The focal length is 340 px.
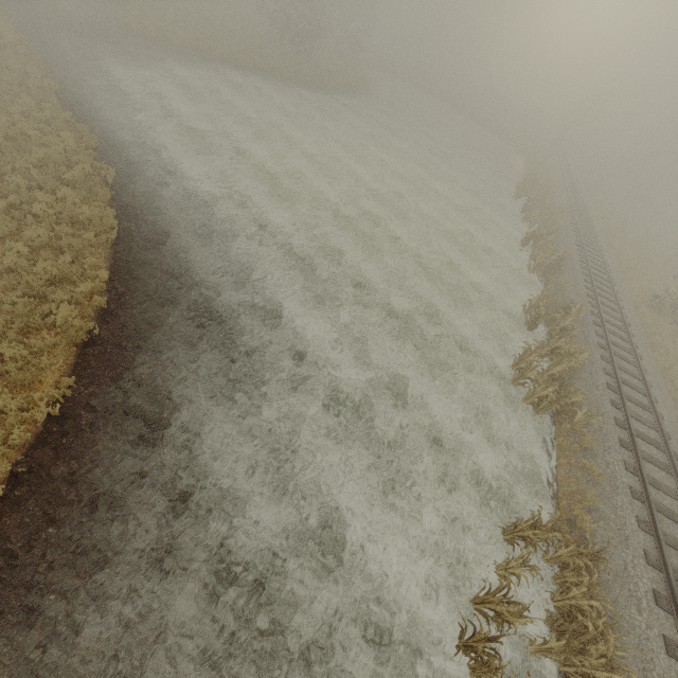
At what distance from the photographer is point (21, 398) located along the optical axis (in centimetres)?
729

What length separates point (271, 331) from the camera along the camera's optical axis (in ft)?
37.0

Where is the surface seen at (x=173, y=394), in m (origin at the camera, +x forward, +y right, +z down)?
(8.73, -4.27, 1.43)

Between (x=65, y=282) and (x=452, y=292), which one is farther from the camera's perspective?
(x=452, y=292)

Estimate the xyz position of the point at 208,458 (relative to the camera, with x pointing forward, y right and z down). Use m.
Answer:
(8.05, -3.11, 2.83)

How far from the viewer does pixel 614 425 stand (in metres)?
12.6

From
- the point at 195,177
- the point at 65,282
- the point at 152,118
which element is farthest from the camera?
the point at 152,118

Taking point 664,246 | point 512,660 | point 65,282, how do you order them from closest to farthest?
point 512,660 → point 65,282 → point 664,246

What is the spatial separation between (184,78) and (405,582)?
3102cm

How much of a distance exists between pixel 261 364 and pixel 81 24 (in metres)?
30.6

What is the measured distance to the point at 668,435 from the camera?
13188mm

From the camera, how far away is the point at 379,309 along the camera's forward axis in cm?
1404

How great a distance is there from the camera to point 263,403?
948 centimetres

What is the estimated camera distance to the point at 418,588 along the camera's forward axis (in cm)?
781

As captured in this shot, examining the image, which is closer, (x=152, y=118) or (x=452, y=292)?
(x=452, y=292)

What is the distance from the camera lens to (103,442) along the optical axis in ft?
24.6

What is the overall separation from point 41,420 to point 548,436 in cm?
1494

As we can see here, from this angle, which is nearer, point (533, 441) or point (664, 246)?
point (533, 441)

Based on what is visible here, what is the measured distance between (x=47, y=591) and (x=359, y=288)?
1236 centimetres

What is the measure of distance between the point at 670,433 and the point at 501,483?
28.4 ft

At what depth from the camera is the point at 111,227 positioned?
11.8 metres

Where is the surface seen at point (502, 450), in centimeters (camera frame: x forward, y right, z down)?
(1130, 545, 372)

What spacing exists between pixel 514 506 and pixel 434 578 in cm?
361
